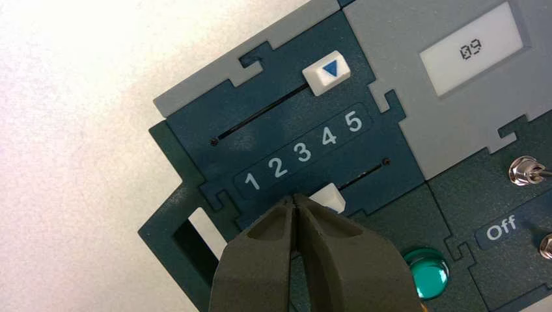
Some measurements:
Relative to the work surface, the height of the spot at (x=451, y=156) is 89 mm.
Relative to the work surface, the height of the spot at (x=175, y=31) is 0 mm.
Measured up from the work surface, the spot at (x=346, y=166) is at 89 mm.
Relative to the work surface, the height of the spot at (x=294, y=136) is 89 mm.
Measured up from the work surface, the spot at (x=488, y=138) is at 89 mm.
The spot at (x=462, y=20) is 88 mm above the work surface.
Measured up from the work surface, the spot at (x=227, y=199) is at 89 mm.
